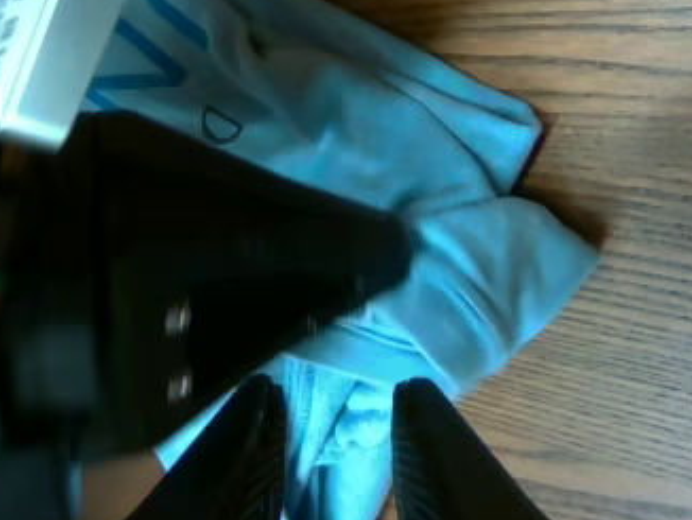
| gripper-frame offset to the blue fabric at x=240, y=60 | 32 mm to the left / 7 mm up / 148 mm forward |
